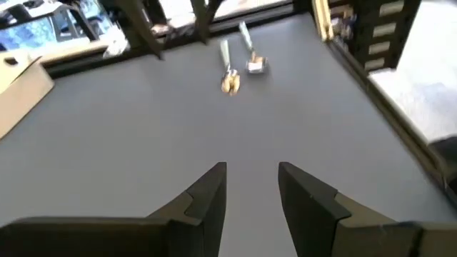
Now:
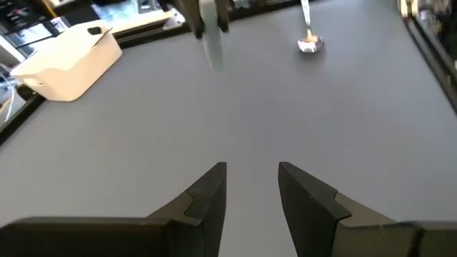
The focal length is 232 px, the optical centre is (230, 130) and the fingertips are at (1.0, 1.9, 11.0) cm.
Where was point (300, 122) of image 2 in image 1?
[263, 133]
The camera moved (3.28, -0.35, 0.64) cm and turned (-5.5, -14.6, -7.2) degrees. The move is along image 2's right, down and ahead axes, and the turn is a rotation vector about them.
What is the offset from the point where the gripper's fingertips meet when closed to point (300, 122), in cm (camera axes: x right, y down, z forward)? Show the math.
In image 1: (263, 133)
Lens distortion: small
Corrected for the turn = (263, 133) rotated by (5.5, 14.6, 7.2) degrees = (328, 118)
Parallax in x = 328 − 300 = 28 px
Pixels from centre = 328 − 230 = 98 px
Depth = (focal length × move right − pixels from centre × move ahead) / parallax = (232 × 3.28 − 98 × 0.64) / 28 = (760.96 − 62.72) / 28 = 698.24 / 28 = 24.9 cm
Right of the camera = (x − centre x) × depth / focal length = (300 − 230) × 24.9 / 232 = 7.5 cm
Down from the camera = (y − centre y) × depth / focal length = (122 − 130) × 24.9 / 232 = -0.9 cm
From the fingertips = (right, down, depth) − fingertips = (7.5, -0.9, 24.9) − (1.0, 1.9, 11.0) = (6.5, -2.8, 13.9) cm
Is that point where the fingertips would close? no
